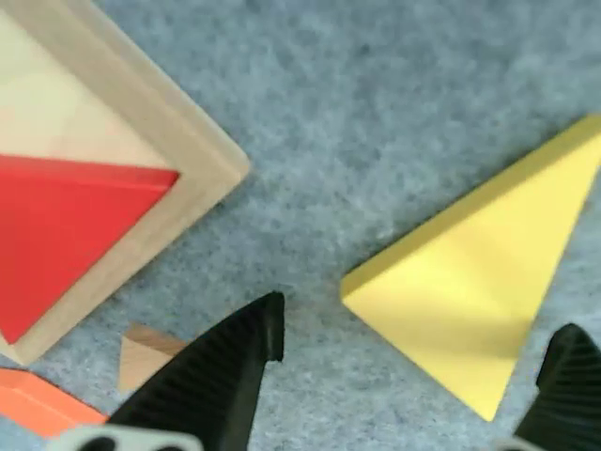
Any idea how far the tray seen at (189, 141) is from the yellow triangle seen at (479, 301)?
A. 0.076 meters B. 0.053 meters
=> A. 0.076 meters
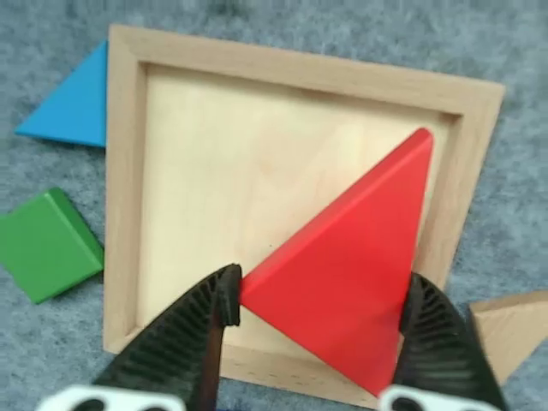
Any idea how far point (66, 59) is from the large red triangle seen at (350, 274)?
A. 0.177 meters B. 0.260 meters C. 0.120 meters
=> C. 0.120 meters
